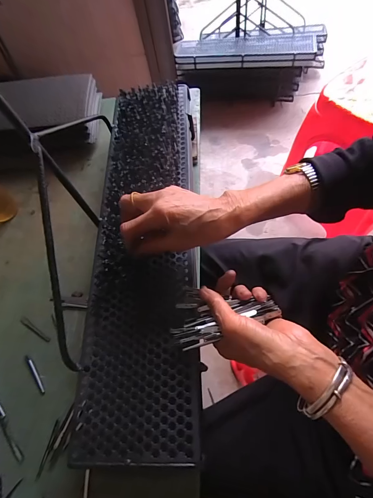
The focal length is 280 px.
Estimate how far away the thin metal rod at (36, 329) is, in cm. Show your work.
Edge pixels: (21, 318), (49, 342)
True size ~ 5.6 cm
Size in the image = sqrt((49 - 21)**2 + (342 - 318)**2) = 37 px
Depth = focal length * true size / size in the image = 280 * 5.6 / 37 = 42.4 cm
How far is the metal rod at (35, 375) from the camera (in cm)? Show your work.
Edge pixels: (26, 355), (44, 394)
True size ~ 6.0 cm
Size in the image = sqrt((44 - 26)**2 + (394 - 355)**2) = 43 px
Depth = focal length * true size / size in the image = 280 * 6.0 / 43 = 39.1 cm
